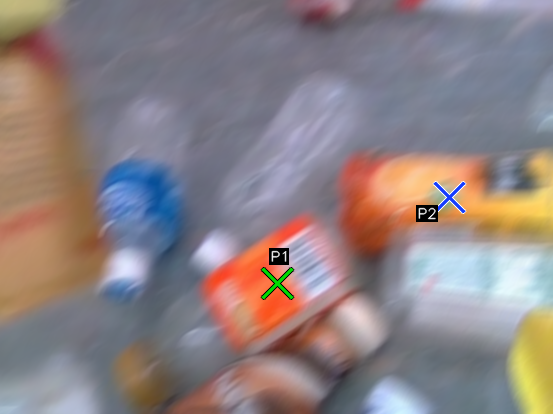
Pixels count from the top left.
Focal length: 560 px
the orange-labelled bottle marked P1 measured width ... 53mm.
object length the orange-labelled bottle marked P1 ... 155mm.
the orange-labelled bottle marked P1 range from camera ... 324mm.
